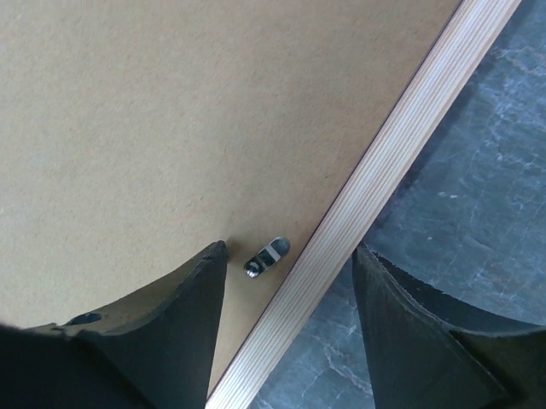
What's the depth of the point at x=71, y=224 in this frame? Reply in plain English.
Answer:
Maybe 17.1 cm.
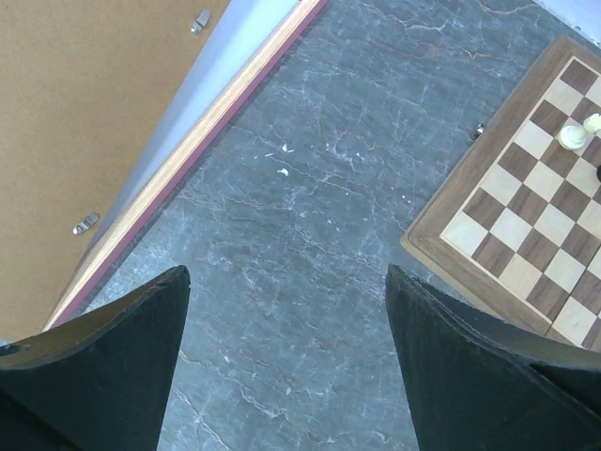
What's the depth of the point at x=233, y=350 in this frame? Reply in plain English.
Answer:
Maybe 34.9 cm.
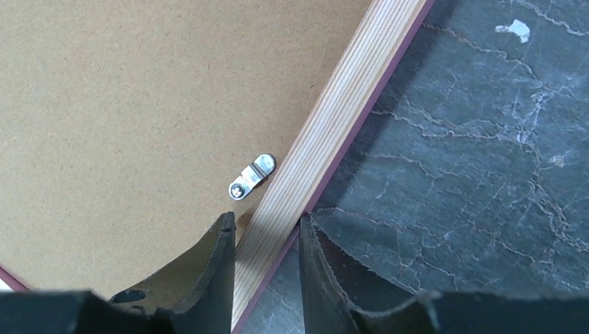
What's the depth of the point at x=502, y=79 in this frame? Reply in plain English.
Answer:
Maybe 13.9 cm.
